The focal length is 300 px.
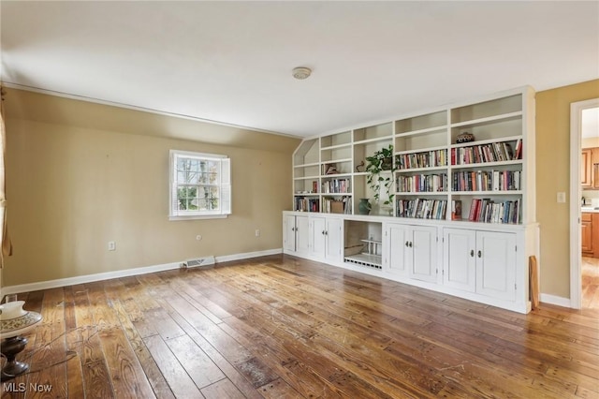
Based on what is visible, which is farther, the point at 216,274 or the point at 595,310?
the point at 216,274

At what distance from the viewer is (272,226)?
5957mm

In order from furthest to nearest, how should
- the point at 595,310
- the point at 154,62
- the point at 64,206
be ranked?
1. the point at 64,206
2. the point at 595,310
3. the point at 154,62

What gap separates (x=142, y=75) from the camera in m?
2.83

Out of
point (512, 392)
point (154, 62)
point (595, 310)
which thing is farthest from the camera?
point (595, 310)

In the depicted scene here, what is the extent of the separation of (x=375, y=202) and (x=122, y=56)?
12.6 ft

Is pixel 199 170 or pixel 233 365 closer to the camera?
pixel 233 365

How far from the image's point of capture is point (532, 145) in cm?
320

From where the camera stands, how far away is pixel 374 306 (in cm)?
309

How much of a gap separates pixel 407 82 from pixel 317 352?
8.75 ft

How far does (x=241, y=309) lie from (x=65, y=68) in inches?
110

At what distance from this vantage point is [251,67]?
2.67 meters

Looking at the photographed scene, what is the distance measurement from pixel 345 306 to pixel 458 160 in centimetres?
223

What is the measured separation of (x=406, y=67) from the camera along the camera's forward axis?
268cm

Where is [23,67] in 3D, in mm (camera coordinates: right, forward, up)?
(-2485, 2664, 1185)

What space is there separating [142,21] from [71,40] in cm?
69

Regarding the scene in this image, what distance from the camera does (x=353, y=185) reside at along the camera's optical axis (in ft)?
16.1

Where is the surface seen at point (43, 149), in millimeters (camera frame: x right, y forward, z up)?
(-3224, 3723, 631)

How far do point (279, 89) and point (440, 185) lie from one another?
2.39 meters

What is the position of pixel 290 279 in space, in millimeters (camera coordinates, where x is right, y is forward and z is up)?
(-124, 4113, -1114)

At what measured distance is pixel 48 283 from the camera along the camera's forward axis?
12.3 ft

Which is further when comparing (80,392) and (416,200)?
(416,200)

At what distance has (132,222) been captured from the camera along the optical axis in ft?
14.4
